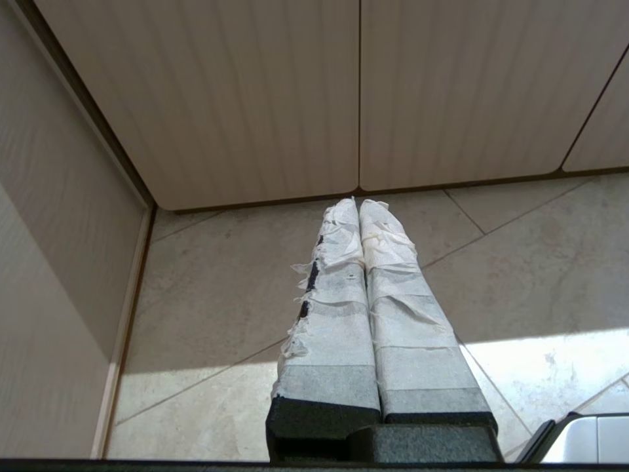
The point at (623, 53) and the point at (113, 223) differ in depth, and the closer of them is the point at (623, 53).
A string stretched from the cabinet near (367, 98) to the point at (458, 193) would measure 35.3 centimeters.
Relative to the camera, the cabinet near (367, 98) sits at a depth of 70.0 centimeters.
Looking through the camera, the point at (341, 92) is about 68.6 centimeters away.
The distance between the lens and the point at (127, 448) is 68.7 centimeters.
